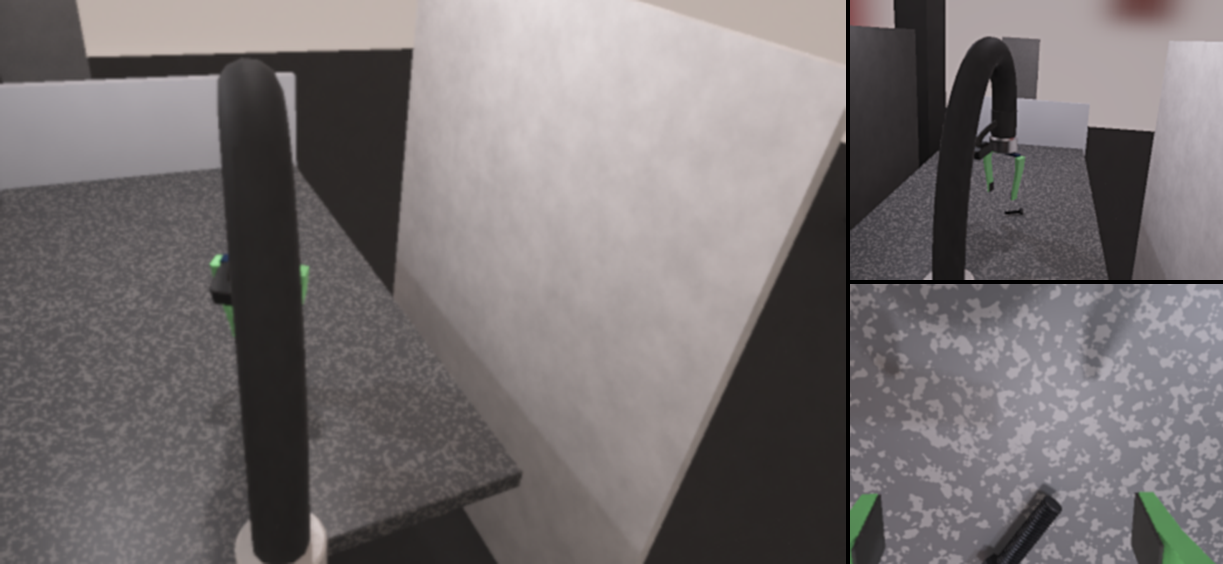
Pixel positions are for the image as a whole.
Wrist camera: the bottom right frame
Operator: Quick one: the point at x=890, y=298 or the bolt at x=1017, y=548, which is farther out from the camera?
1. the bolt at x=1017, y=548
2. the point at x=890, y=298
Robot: 1
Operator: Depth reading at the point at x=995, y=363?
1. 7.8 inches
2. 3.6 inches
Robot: 1
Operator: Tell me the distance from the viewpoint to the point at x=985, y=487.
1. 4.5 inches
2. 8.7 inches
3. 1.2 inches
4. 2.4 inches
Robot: 2
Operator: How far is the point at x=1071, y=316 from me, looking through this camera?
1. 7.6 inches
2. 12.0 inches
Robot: 1
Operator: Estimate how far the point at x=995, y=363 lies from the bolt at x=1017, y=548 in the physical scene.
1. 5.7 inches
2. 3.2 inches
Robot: 2
